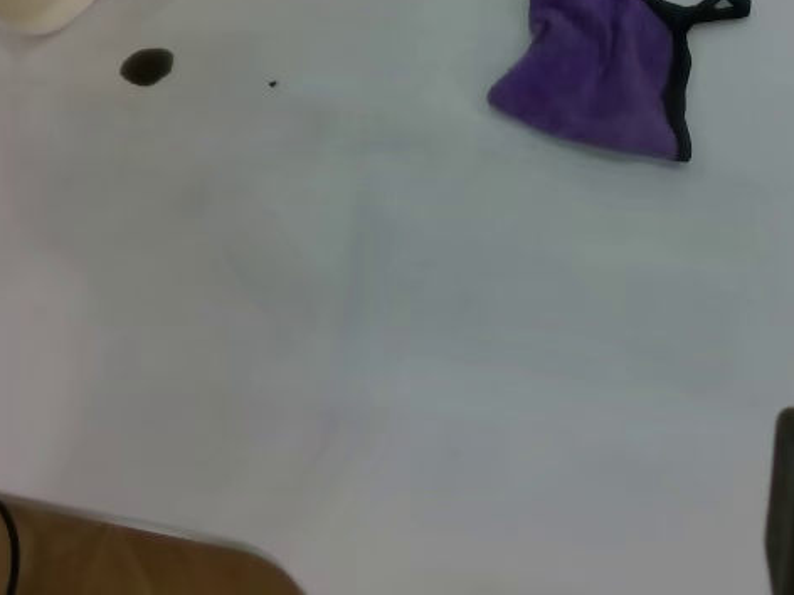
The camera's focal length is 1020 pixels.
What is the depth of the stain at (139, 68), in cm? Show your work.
Real size ≈ 2.8 cm
Edge pixels: (121, 68), (172, 68)
Size in pixels = 172 - 121 = 51 px
Depth = focal length * real size / size in pixels = 1020 * 2.8 / 51 = 56.0 cm
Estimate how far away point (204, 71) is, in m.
0.576
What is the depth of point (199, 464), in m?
0.463
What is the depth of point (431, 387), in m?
0.483
